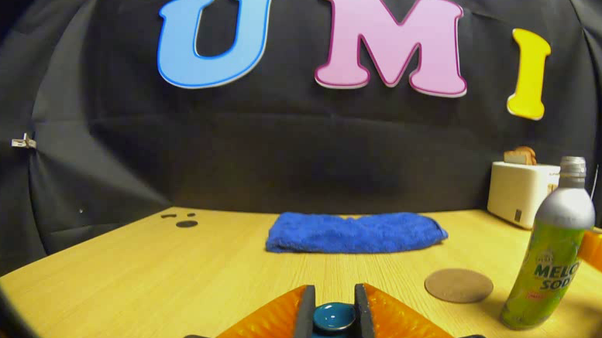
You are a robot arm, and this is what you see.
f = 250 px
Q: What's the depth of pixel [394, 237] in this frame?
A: 41.7 centimetres
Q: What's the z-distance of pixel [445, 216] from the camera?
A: 56.3 centimetres
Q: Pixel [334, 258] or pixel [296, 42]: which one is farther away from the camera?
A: pixel [296, 42]
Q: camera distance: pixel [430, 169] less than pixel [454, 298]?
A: no
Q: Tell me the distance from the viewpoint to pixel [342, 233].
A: 43.5 centimetres
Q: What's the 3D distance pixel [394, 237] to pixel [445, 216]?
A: 25.6 centimetres
